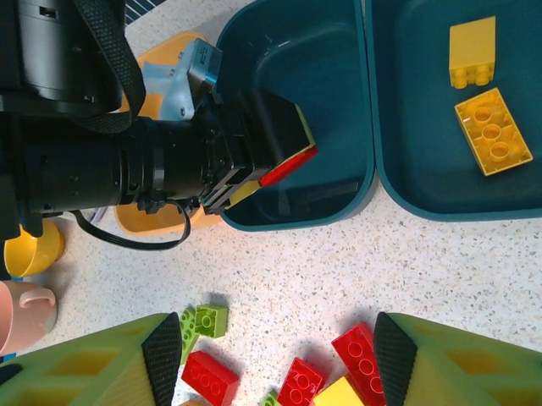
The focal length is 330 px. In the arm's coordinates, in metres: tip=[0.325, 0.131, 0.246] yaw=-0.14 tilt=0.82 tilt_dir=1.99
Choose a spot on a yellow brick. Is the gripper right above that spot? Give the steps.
Yellow brick: at (497, 144)
Where the gripper would land: (410, 291)
Offset right in the image ≈ 0.078 m
Offset up in the image ≈ 0.113 m
Image right, in the arm's axes = (cos(yaw), sin(yaw)) = (cos(-0.14), sin(-0.14)) = (0.990, -0.140)
Image up, in the arm's axes = (-sin(yaw), cos(yaw)) = (0.140, 0.990)
Move = offset right × image right + offset up × image up = 0.078 × (0.990, -0.140) + 0.113 × (0.140, 0.990) = (0.093, 0.101) m
New position = tip + move = (0.325, 0.131) + (0.093, 0.101) = (0.418, 0.232) m
Distance to move = √(0.093² + 0.101²) = 0.137 m
Lined up (within 0.02 m)? 0.137 ≥ 0.02, so no
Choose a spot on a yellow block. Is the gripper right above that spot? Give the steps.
Yellow block: at (471, 38)
Where the gripper would land: (410, 291)
Offset right in the image ≈ 0.071 m
Offset up in the image ≈ 0.202 m
Image right, in the arm's axes = (cos(yaw), sin(yaw)) = (cos(-0.14), sin(-0.14)) = (0.990, -0.140)
Image up, in the arm's axes = (-sin(yaw), cos(yaw)) = (0.140, 0.990)
Move = offset right × image right + offset up × image up = 0.071 × (0.990, -0.140) + 0.202 × (0.140, 0.990) = (0.099, 0.190) m
New position = tip + move = (0.325, 0.131) + (0.099, 0.190) = (0.424, 0.321) m
Distance to move = √(0.099² + 0.190²) = 0.214 m
Lined up (within 0.02 m)? 0.214 ≥ 0.02, so no
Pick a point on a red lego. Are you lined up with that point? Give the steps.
Red lego: at (209, 378)
Where the gripper would land: (410, 291)
Offset right in the image ≈ -0.212 m
Offset up in the image ≈ -0.094 m
Image right, in the arm's axes = (cos(yaw), sin(yaw)) = (cos(-0.14), sin(-0.14)) = (0.990, -0.140)
Image up, in the arm's axes = (-sin(yaw), cos(yaw)) = (0.140, 0.990)
Move = offset right × image right + offset up × image up = -0.212 × (0.990, -0.140) + (-0.094) × (0.140, 0.990) = (-0.223, -0.063) m
New position = tip + move = (0.325, 0.131) + (-0.223, -0.063) = (0.102, 0.068) m
Distance to move = √((-0.223)² + (-0.063)²) = 0.232 m
Lined up (within 0.02 m)? 0.232 ≥ 0.02, so no
